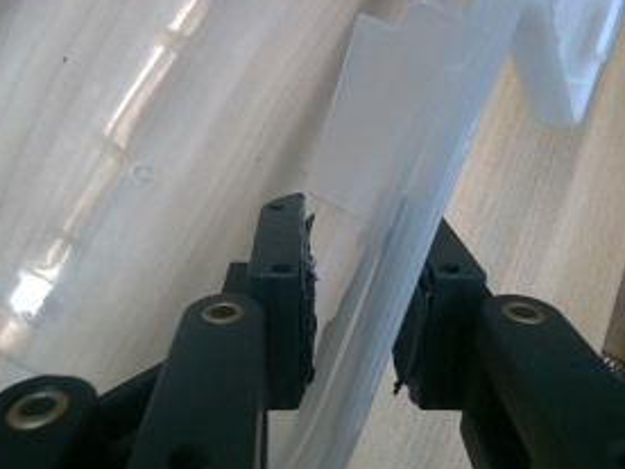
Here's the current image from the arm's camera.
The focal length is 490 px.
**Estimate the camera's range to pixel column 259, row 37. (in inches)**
7.3 in

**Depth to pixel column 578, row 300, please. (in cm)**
17.6 cm

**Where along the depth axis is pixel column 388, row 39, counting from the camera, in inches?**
3.0 in

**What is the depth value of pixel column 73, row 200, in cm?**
16.5 cm

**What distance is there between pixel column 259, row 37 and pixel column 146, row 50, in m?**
0.042 m

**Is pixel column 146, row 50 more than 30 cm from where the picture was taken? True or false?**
false

